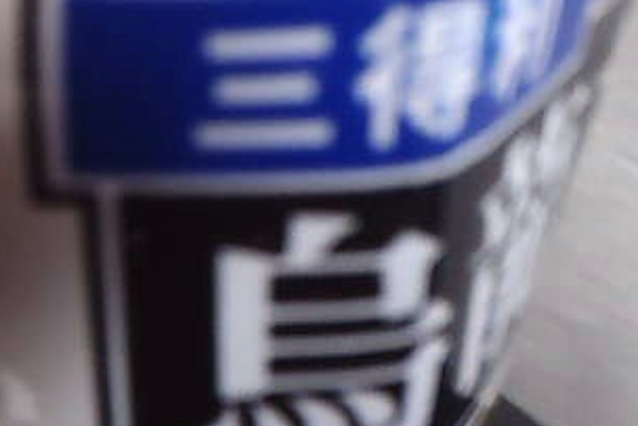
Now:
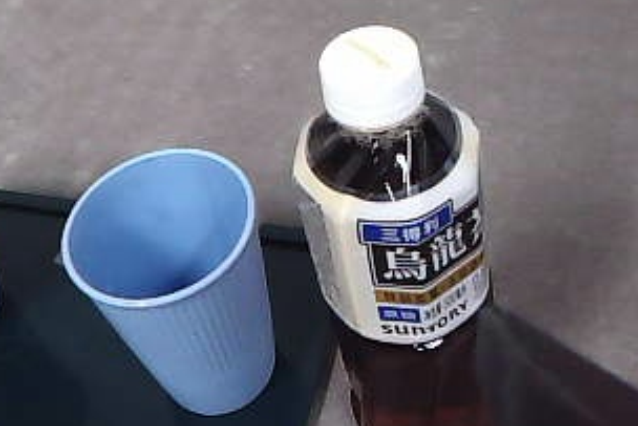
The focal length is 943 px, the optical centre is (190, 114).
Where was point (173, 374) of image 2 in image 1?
out of view
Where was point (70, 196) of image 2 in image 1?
out of view
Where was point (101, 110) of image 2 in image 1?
out of view
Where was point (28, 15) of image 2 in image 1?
out of view
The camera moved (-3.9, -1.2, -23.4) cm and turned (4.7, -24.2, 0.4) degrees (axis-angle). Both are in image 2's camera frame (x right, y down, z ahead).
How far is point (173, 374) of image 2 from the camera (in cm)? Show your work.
In image 1: out of view, so can't triangulate
Estimated depth: about 40.9 cm
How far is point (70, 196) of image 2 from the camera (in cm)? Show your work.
In image 1: out of view, so can't triangulate
Estimated depth: about 56.5 cm
